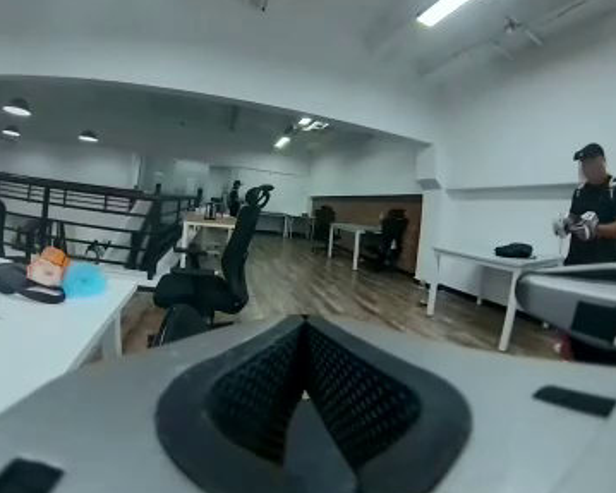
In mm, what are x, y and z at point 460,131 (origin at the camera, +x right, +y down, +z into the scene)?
(2320, -1627, 3307)

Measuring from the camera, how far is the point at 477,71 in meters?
2.84

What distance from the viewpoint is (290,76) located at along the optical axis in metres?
2.80

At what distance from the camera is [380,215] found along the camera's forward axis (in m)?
5.33

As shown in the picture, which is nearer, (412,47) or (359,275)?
(412,47)

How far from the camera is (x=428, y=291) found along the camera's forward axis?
12.674 feet

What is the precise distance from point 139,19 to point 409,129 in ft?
13.18

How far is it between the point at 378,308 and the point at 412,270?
5.651ft

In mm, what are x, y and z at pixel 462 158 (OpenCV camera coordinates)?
(2282, -1194, 3334)

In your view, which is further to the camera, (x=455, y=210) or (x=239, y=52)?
(x=455, y=210)

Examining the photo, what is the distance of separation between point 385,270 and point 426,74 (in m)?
3.63

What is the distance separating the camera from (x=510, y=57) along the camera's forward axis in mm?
2239

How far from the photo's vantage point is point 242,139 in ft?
17.43

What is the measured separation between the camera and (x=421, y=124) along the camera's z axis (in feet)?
11.53

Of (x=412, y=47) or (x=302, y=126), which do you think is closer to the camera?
(x=412, y=47)

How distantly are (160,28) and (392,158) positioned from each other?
4.58 meters

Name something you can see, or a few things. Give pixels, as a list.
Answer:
- person (594,219)

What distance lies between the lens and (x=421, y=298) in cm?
352.4
